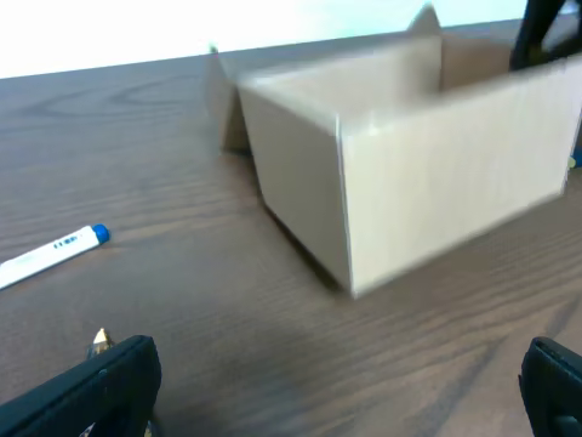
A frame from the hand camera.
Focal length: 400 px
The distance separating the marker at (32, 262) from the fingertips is 271 mm.
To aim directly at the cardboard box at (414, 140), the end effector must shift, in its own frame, up.
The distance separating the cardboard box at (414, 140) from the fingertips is 133 mm.
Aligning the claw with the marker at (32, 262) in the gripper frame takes 210 mm to the left and 73 mm down.
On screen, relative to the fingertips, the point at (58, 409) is lower.
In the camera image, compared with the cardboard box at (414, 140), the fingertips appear lower.
